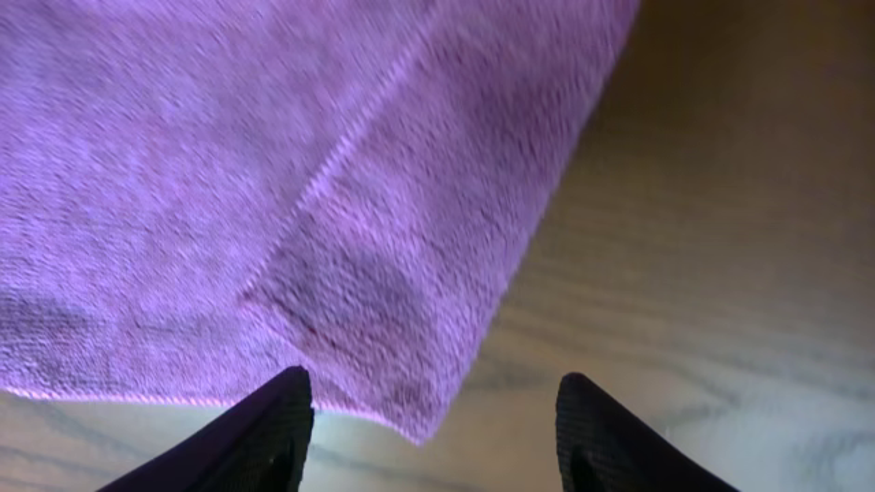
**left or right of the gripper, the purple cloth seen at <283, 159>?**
left

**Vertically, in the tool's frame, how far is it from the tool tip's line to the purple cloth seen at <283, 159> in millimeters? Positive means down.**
-36

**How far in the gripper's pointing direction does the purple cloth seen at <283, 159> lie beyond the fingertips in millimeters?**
73

